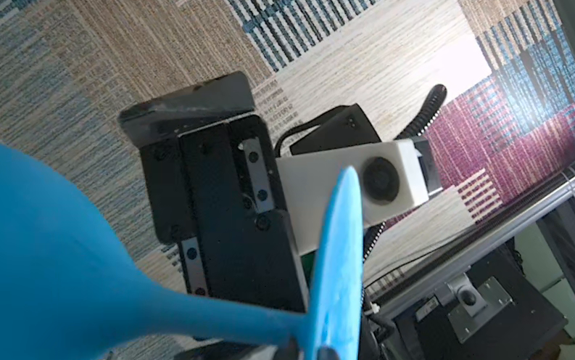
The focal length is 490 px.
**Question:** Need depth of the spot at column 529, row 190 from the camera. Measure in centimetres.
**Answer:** 87.6

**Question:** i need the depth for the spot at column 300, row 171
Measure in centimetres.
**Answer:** 27.9

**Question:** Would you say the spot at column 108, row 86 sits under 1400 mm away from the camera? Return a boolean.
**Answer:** True

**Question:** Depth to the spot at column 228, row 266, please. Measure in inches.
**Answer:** 10.7

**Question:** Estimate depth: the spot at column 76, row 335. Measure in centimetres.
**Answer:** 13.4

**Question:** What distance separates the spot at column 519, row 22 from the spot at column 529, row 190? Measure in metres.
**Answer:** 0.292

